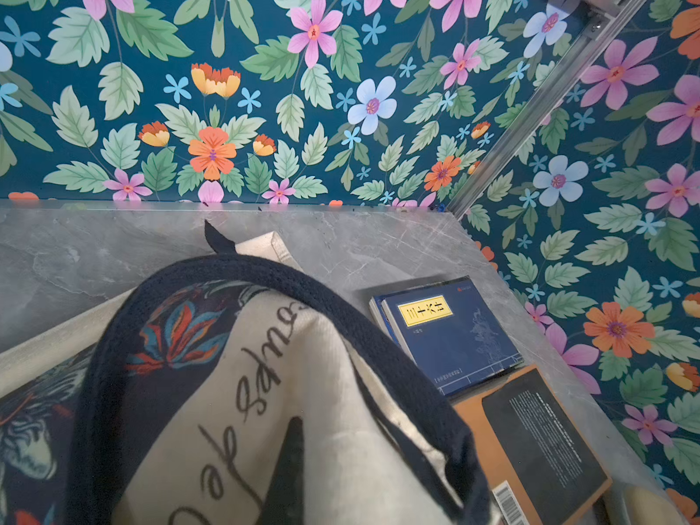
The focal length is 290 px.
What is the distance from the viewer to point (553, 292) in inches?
24.84

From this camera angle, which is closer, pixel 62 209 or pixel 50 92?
pixel 50 92

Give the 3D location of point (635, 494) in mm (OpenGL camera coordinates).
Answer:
(344, -266, -407)

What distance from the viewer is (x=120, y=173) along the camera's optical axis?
0.386 meters

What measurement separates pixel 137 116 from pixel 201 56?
11.2 cm

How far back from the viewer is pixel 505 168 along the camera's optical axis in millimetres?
684

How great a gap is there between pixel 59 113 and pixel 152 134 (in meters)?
0.099

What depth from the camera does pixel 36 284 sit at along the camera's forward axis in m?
0.289

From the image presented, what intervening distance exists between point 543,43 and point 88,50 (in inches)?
25.79

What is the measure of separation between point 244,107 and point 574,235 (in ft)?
1.999

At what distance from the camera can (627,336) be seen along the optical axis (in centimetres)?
55.0

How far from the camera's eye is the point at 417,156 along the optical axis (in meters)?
0.602

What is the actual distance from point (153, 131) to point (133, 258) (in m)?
0.164

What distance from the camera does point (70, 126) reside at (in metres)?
0.323

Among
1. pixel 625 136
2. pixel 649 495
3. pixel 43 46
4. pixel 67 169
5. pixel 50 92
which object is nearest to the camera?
pixel 43 46

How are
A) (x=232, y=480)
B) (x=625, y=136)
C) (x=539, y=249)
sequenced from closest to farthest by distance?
(x=232, y=480)
(x=625, y=136)
(x=539, y=249)

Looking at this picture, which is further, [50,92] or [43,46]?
[50,92]

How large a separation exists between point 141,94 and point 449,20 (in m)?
0.426

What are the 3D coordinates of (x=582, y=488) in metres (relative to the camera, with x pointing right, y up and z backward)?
(0.268, -0.249, -0.381)

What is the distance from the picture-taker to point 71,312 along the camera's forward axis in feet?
0.944

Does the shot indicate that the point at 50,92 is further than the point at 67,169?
No

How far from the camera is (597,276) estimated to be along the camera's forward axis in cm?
57.5

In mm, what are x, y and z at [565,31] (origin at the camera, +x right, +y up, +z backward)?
(344, 351, -531)
